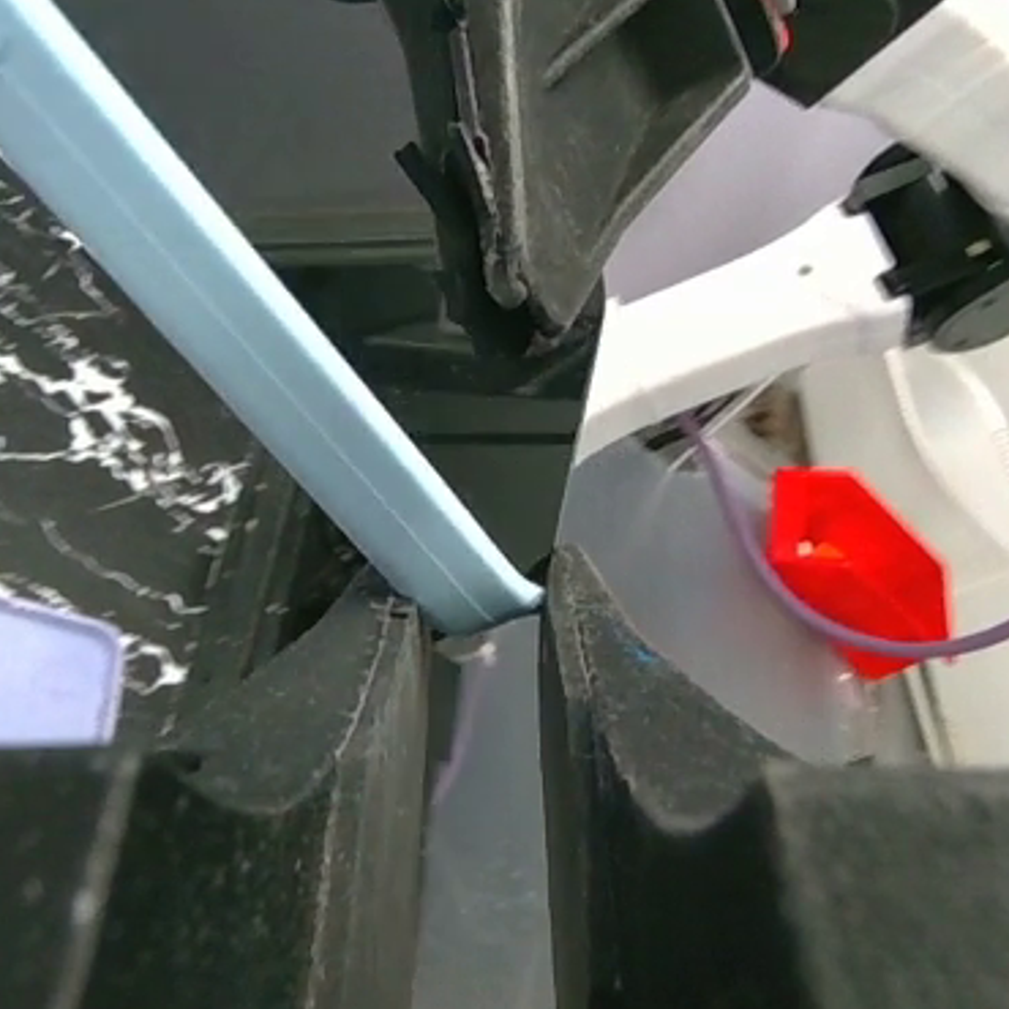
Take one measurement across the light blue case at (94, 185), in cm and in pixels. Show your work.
True size ~ 1.1 cm
Edge pixels: (61, 216), (155, 129)
Size in pixels = sqrt((155 - 61)**2 + (216 - 129)**2) = 128 px
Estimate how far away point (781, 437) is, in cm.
111.6
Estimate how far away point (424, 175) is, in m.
0.140
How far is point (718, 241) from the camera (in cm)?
81.7
